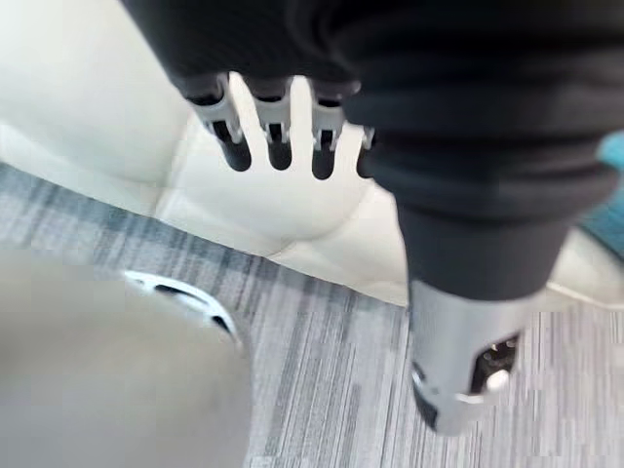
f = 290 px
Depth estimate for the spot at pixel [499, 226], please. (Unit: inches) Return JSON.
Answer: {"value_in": 1.8}
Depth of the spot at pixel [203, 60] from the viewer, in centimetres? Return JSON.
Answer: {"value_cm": 7.2}
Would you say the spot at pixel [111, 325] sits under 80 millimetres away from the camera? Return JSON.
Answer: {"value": false}
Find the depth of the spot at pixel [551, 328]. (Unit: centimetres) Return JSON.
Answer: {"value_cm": 110.0}
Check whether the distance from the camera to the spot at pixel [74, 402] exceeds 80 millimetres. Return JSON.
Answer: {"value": true}
